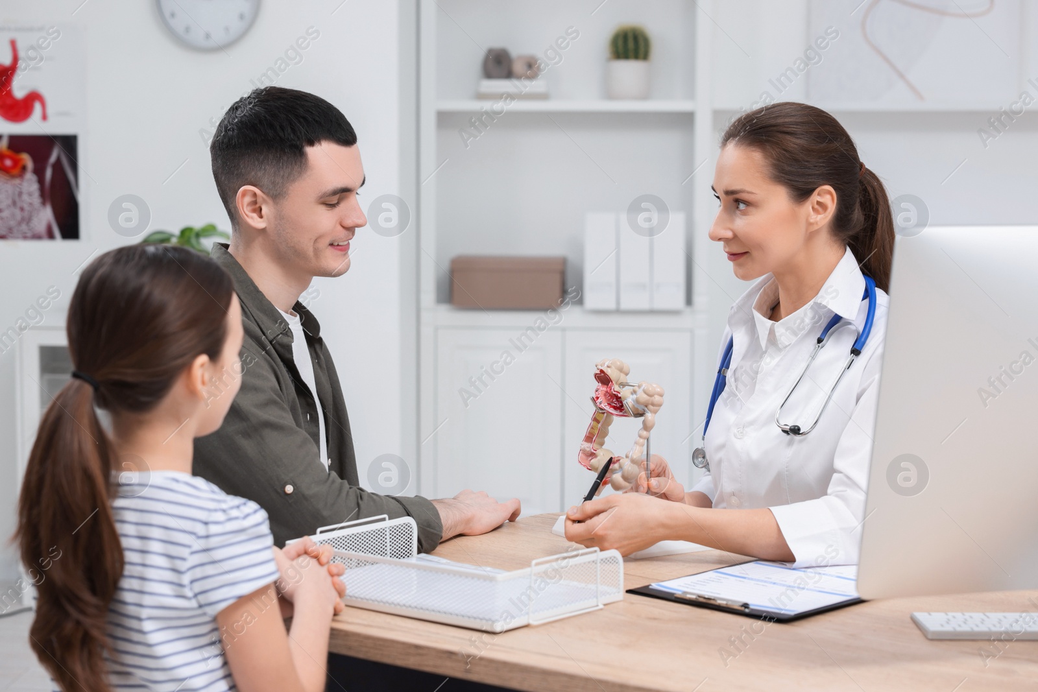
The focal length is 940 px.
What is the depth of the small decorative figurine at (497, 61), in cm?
356.6
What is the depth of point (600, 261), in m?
3.420
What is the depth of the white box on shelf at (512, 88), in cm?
353.4
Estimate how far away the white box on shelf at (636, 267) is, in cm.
341.0
